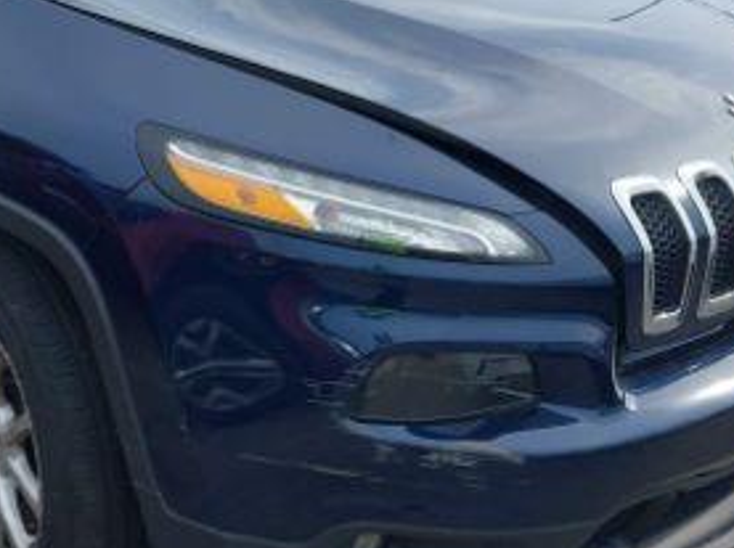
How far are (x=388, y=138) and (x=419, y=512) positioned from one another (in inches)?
22.7

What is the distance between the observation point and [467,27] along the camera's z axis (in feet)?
8.91

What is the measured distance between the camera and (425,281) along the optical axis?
2.21 m

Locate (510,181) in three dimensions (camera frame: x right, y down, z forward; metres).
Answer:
(0.22, -0.15, 2.32)

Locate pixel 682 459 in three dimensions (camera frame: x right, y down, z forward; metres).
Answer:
(0.49, 0.29, 2.40)

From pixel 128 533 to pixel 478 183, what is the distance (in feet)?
2.90

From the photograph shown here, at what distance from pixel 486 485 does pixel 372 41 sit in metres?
0.83

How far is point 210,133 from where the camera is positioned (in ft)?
7.64

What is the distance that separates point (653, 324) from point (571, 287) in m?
0.18

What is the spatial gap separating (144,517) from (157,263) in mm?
447

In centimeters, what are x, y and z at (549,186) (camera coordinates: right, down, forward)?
(28, -14, 232)

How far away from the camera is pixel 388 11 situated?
8.95 feet

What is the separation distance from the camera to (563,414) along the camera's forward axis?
2.28 metres

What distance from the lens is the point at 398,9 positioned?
2.75m

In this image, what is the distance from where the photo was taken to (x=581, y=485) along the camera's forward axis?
2269mm

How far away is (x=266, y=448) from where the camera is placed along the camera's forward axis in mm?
2256

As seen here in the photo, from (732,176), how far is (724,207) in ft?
0.22

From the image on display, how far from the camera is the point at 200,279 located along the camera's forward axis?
7.42ft
